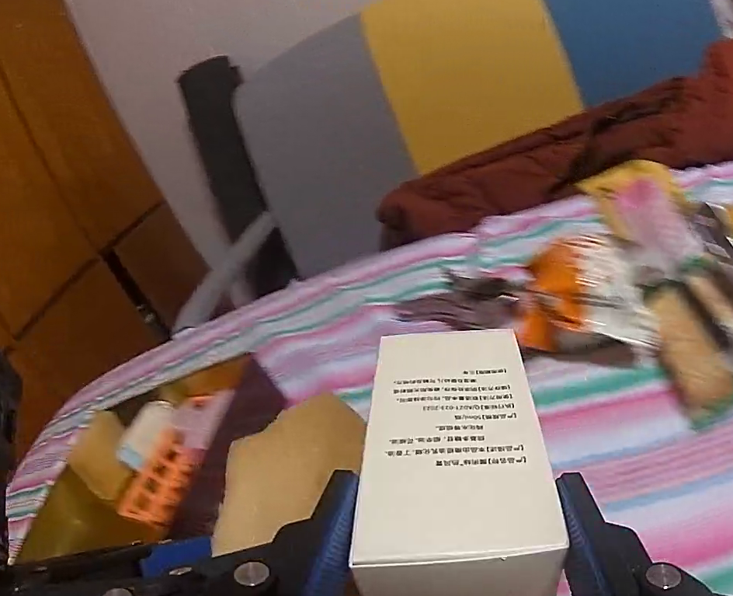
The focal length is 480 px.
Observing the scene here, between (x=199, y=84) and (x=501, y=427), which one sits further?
(x=199, y=84)

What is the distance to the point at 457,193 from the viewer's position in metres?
0.896

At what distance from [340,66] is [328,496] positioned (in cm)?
105.2

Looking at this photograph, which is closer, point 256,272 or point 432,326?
point 432,326

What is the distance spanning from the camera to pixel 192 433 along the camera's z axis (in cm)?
36.2

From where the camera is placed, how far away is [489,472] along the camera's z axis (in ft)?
0.353

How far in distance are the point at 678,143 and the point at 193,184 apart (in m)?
1.406

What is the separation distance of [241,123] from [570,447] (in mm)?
1123

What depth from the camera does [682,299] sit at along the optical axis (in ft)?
0.763

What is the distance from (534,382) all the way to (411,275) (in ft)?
0.728

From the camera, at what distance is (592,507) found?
0.089 meters

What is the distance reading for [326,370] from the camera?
0.398 m

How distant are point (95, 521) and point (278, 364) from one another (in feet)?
0.868

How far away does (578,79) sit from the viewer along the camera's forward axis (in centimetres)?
83.2

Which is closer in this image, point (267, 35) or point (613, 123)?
point (613, 123)

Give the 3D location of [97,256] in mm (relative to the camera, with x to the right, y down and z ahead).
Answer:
(-761, -136, 1191)

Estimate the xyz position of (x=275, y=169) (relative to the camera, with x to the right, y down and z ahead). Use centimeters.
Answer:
(-22.6, -31.1, 111.9)

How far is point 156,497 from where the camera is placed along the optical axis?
34.7 centimetres

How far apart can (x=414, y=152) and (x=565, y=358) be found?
801 millimetres

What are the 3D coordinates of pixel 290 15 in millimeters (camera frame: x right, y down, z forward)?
(-238, -771, 1141)

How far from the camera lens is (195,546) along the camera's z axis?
0.175m

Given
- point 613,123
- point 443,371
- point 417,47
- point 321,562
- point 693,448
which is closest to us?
point 321,562

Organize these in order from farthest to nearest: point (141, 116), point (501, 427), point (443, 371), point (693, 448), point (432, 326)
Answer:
1. point (141, 116)
2. point (432, 326)
3. point (693, 448)
4. point (443, 371)
5. point (501, 427)
